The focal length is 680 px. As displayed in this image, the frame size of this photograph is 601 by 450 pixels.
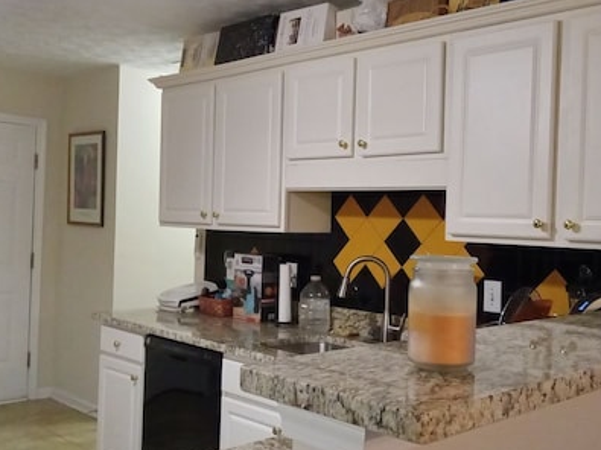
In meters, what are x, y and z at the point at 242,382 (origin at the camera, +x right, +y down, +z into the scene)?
(-0.07, 0.19, 0.85)

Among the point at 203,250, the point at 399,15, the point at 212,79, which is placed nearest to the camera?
the point at 399,15

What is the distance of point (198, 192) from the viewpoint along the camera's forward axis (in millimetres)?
3605

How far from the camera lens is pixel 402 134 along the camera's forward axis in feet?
8.57

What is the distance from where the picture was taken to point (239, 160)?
3.36m

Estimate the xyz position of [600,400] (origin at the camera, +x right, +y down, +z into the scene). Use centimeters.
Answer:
(53, 31, 116)

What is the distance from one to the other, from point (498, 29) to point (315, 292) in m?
1.53

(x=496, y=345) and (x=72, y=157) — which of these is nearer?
(x=496, y=345)

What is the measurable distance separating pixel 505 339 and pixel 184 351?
218 centimetres

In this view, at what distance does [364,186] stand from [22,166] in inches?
132

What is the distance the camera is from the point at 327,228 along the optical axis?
11.1 ft

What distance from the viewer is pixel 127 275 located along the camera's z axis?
471cm

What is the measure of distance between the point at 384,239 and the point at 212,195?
3.08ft

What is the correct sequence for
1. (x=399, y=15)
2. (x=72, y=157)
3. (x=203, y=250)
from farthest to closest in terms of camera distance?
(x=72, y=157) > (x=203, y=250) > (x=399, y=15)

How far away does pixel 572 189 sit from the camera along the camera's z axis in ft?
6.80

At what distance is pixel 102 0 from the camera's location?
3.30 metres

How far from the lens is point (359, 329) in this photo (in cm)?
317

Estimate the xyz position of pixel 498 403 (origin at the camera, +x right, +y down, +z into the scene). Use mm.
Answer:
(228, 206, 770)

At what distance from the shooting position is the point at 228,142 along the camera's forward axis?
3.42 meters

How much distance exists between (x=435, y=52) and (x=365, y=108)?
0.39m

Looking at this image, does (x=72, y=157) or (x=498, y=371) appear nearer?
(x=498, y=371)

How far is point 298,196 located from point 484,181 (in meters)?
1.12
